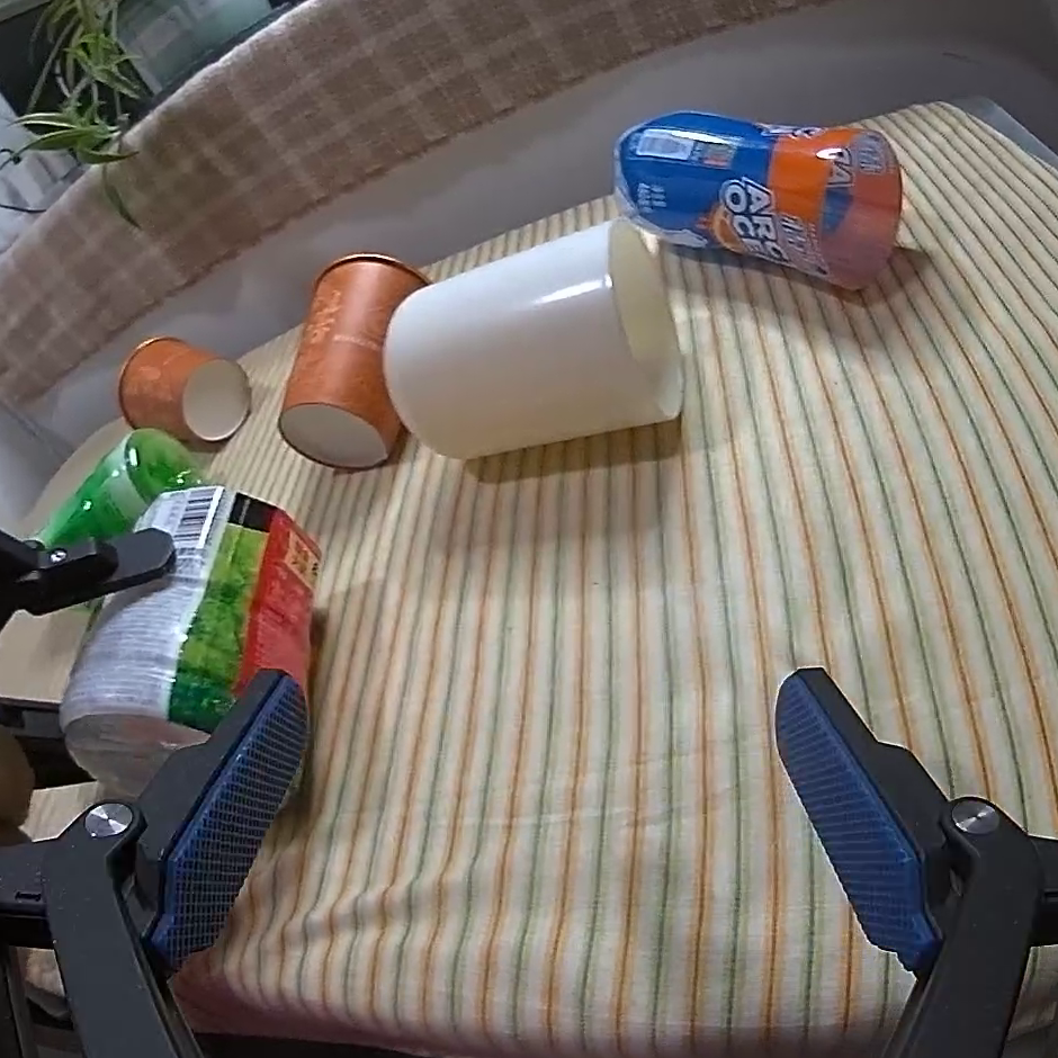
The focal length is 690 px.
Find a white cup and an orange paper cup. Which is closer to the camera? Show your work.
White cup: at (532, 361), depth: about 22.1 cm
Orange paper cup: at (352, 370), depth: about 28.8 cm
Comparison: 22.1 < 28.8
Closer: white cup
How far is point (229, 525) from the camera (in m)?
0.21
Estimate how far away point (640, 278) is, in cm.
23.5
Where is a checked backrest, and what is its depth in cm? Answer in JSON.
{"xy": [499, 23], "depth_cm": 35.0}
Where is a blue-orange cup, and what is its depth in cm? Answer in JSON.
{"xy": [763, 203], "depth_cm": 23.8}
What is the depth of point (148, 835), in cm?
6.8
